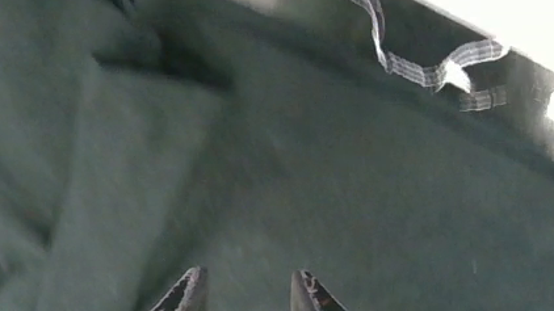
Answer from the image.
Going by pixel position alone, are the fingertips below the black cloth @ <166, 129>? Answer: yes
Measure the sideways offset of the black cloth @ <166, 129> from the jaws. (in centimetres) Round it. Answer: left by 3
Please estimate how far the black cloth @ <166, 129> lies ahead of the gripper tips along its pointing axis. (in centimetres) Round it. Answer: 8
